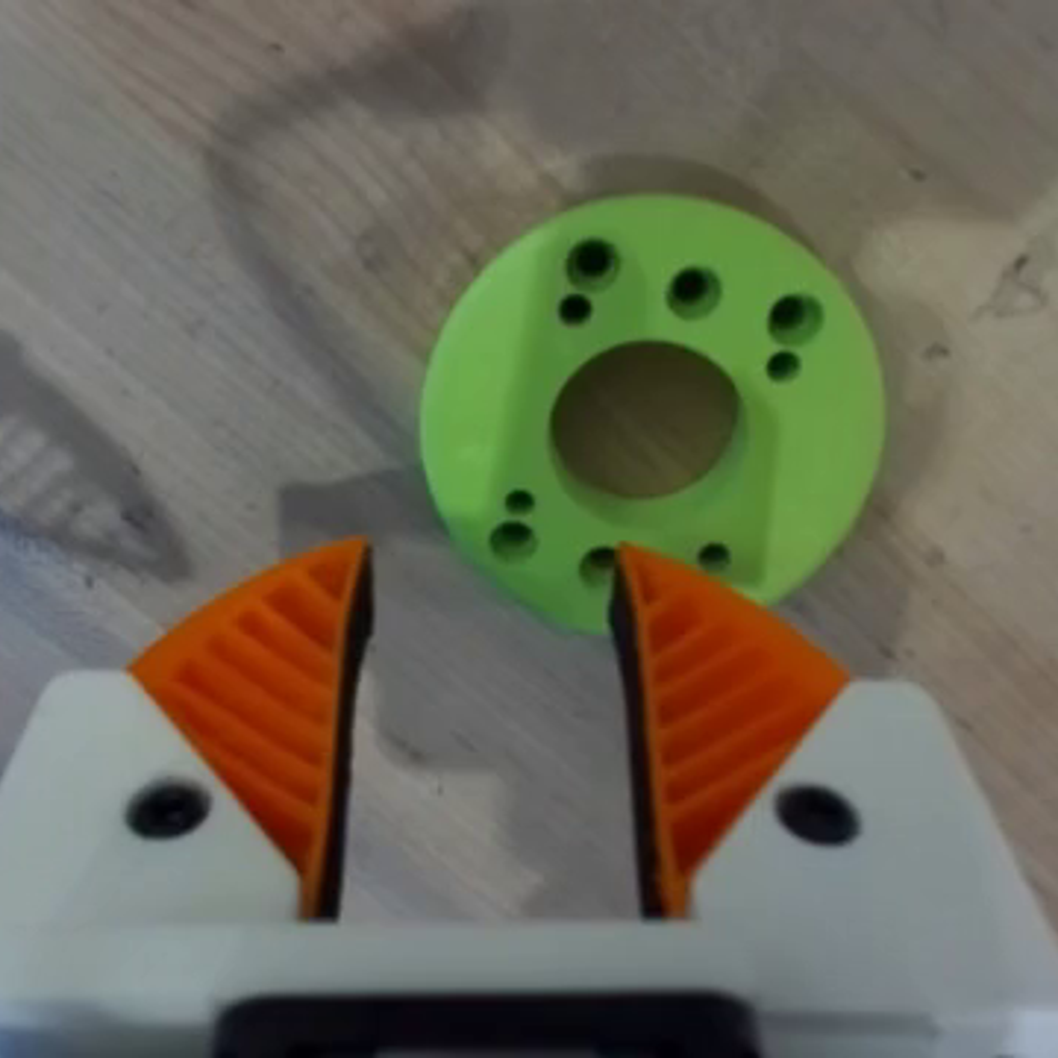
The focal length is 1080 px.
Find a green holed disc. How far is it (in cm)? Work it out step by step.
Location: (668, 268)
Endpoints: (424, 445), (876, 368)
Apparent size = √((876 - 424)² + (445 - 368)²) = 459 px
Actual size ≈ 8.7 cm
Distance = focal length · actual size / apparent size = 1080 · 8.7 / 459 = 20.5 cm
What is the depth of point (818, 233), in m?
0.211
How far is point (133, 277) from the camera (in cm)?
22.3
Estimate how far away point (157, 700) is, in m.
0.158
